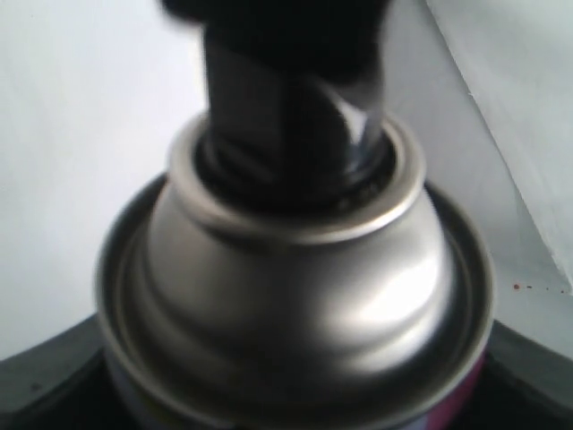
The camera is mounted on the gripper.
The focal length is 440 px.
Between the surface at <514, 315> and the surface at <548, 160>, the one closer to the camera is the surface at <548, 160>.
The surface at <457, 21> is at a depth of 27.4 inches.
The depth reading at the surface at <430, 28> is 28.5 inches.
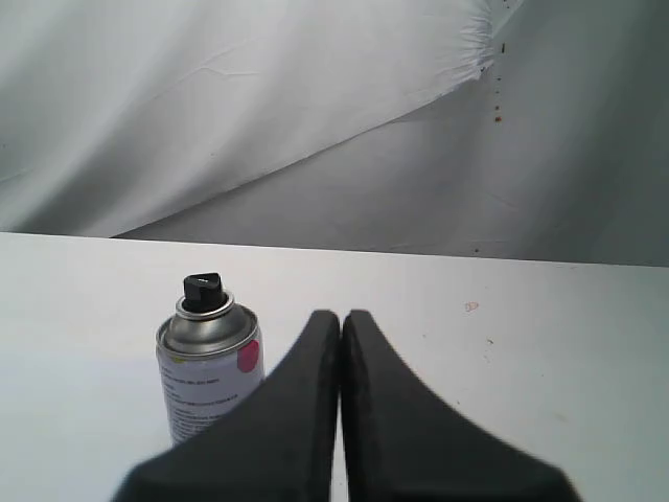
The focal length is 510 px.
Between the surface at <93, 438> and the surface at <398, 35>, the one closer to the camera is the surface at <93, 438>.
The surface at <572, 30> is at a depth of 33.3 inches.
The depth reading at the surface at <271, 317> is 22.2 inches.
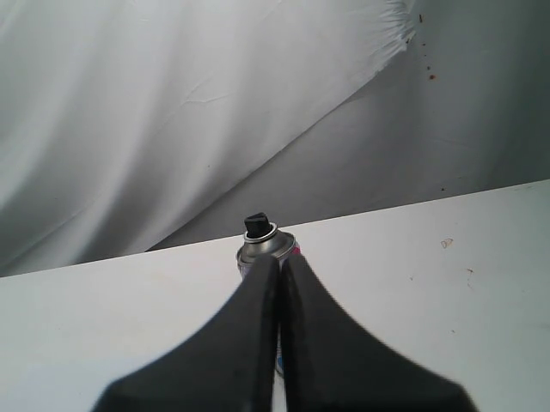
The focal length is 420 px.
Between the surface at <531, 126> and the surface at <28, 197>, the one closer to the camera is the surface at <531, 126>.
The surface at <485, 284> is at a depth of 18.0 inches.
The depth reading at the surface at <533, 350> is 14.3 inches.
